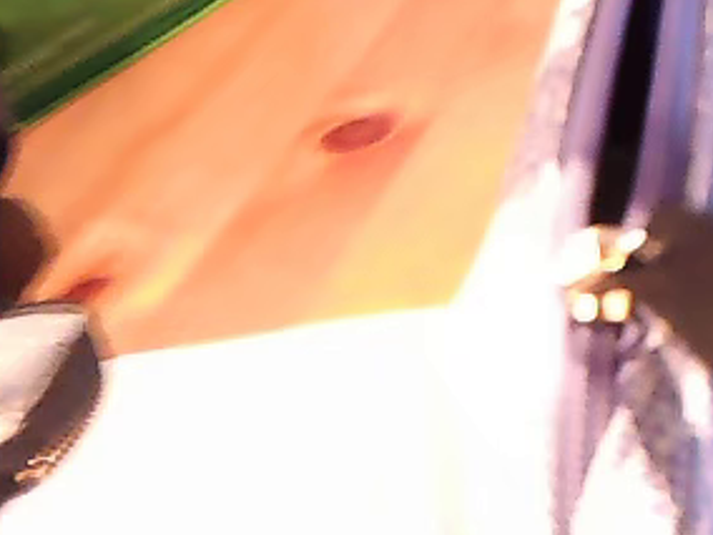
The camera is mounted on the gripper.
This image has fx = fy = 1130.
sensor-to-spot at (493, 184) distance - 37.8 cm
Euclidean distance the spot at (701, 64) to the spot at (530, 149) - 2.2 cm
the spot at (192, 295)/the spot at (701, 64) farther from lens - the spot at (192, 295)
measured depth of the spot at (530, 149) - 12.6 cm
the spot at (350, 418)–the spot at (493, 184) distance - 10.2 cm
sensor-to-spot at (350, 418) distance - 32.1 cm
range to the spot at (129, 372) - 35.3 cm
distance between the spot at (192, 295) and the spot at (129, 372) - 3.3 cm
